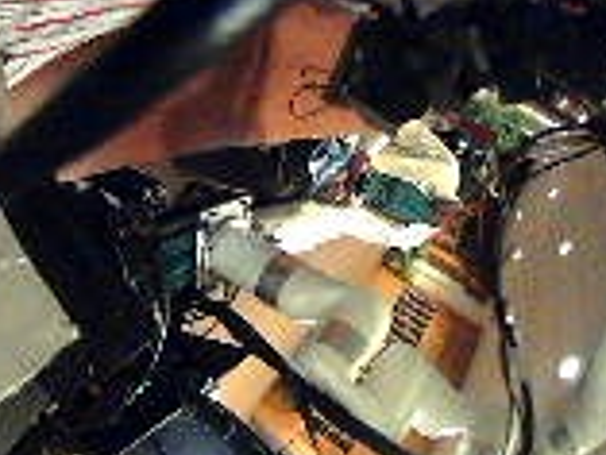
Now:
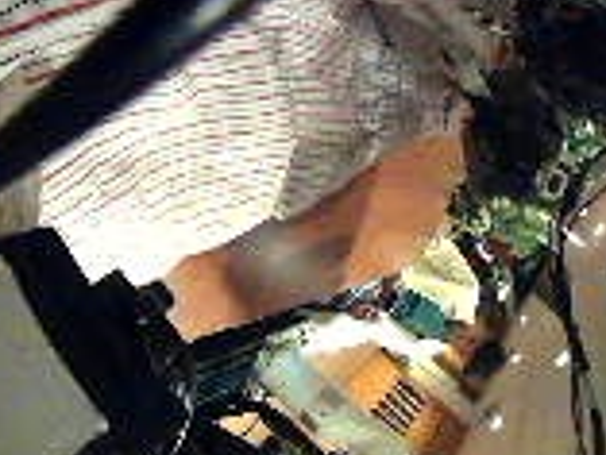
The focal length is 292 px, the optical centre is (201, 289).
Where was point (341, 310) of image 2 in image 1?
[308, 197]
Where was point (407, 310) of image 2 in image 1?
[384, 196]
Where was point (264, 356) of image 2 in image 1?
[213, 237]
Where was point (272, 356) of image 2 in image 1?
[220, 237]
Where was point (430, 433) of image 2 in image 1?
[443, 343]
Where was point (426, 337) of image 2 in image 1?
[409, 223]
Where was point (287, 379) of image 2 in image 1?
[235, 257]
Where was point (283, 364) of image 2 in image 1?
[229, 243]
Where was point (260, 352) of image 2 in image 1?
[199, 234]
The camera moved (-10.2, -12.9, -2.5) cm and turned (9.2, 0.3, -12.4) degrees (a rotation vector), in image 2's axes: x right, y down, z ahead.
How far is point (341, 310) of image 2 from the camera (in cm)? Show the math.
Same point in image 1: (308, 197)
Lens distortion: too large to triangulate
Estimated depth: about 89.2 cm
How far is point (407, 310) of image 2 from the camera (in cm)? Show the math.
Same point in image 1: (384, 196)
Lens distortion: too large to triangulate
Estimated depth: about 112.9 cm
